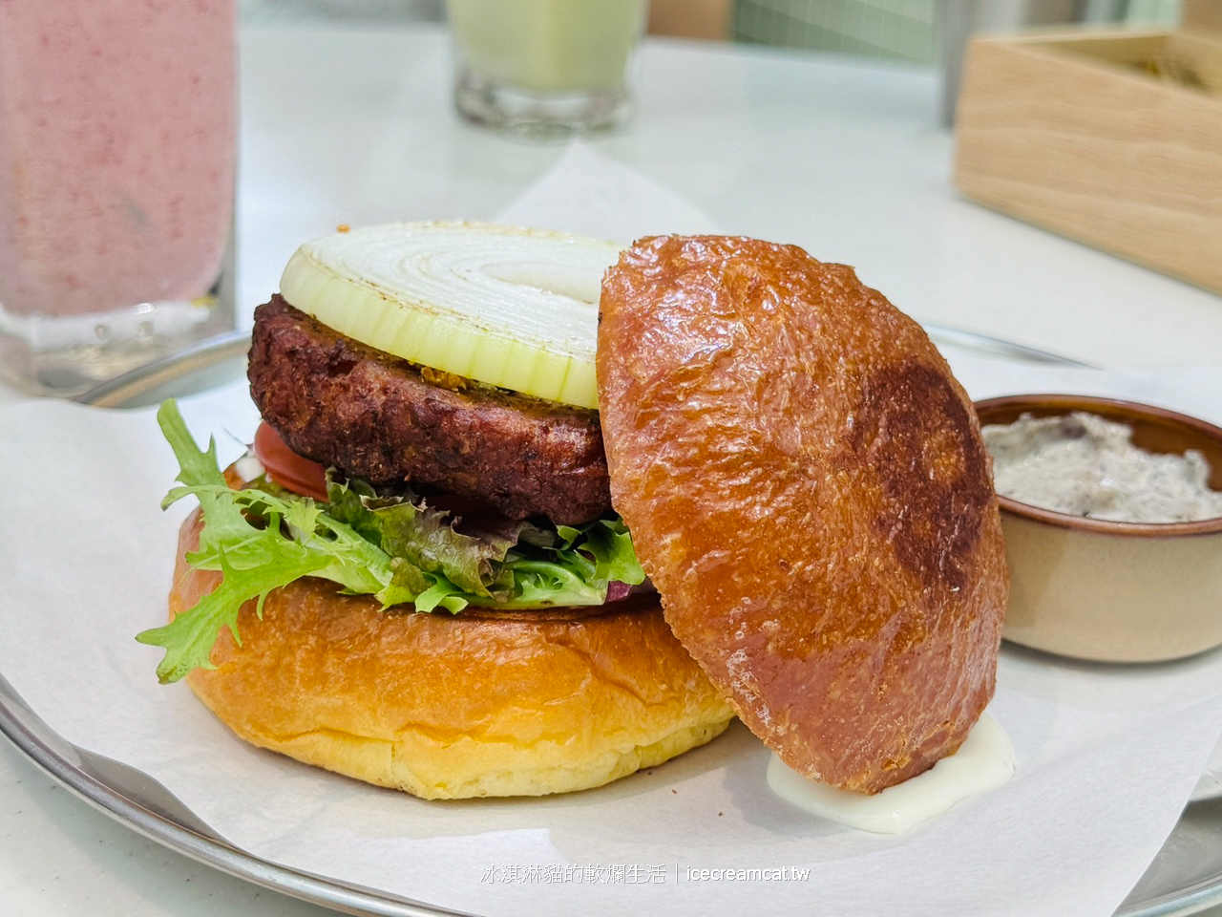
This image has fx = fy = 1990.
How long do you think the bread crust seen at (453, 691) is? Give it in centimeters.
~10.3 cm

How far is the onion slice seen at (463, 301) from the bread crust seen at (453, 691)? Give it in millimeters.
~76 mm

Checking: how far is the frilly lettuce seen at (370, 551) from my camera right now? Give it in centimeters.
~38.7 cm

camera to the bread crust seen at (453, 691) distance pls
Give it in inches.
~14.9 in

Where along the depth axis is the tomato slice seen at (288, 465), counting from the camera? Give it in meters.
~0.416 m

